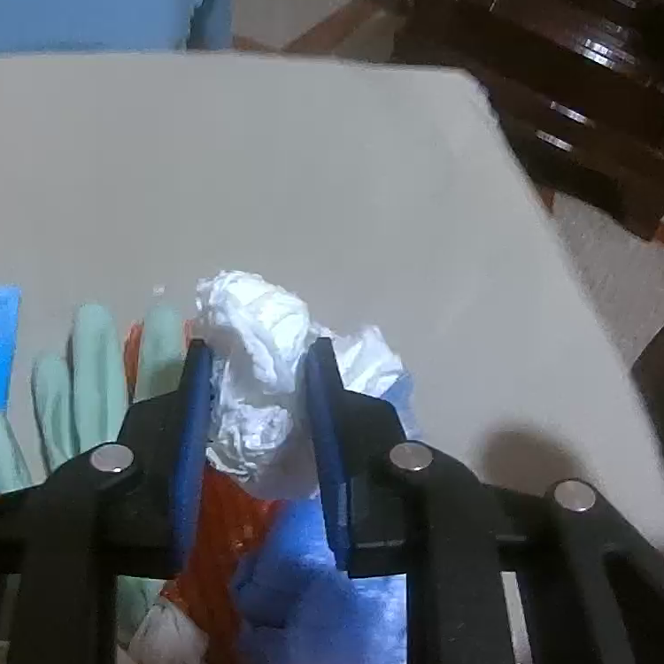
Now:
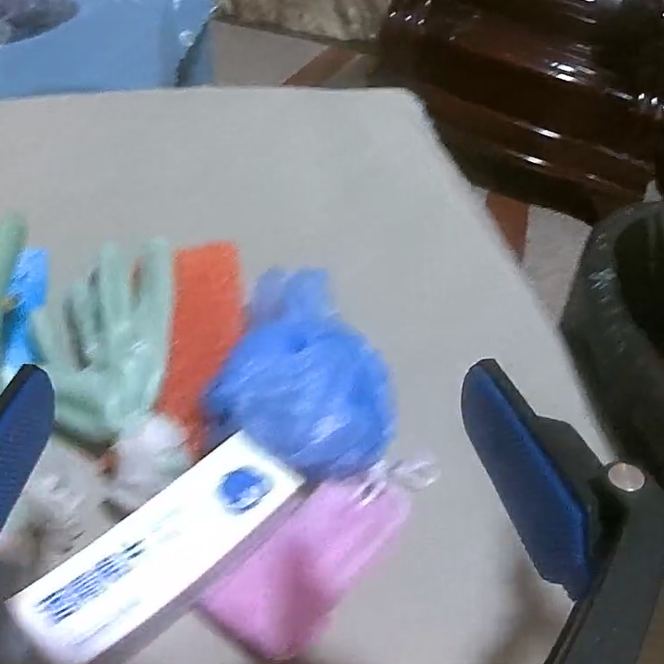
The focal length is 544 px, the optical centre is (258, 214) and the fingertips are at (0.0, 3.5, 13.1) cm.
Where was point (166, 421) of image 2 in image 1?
[180, 617]
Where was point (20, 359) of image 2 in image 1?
out of view
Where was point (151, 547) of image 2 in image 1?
out of view
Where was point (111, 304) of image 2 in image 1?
[95, 417]
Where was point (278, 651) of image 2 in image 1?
out of view
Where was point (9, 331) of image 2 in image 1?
out of view
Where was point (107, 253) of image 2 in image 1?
[90, 326]
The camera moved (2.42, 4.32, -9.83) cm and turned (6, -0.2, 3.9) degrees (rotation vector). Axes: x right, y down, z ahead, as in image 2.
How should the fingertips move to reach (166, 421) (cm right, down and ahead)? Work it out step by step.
Same point in image 1: (180, 617)
Lens distortion: too large to triangulate
Depth: about 20.5 cm
Right of the camera: about -3.7 cm
Down from the camera: about 8.3 cm
From the fingertips = (right, down, depth) - fingertips = (-3.7, 8.3, 20.5) - (0.0, 3.5, 13.1) = (-3.7, 4.8, 7.4) cm
Between the fingers? no
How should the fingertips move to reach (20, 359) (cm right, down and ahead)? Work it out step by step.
Same point in image 1: out of view, so can't triangulate
Depth: about 25.0 cm
Right of the camera: about -12.0 cm
Down from the camera: about 7.3 cm
From the fingertips = (right, down, depth) - fingertips = (-12.0, 7.3, 25.0) - (0.0, 3.5, 13.1) = (-12.0, 3.8, 11.9) cm
Between the fingers? no
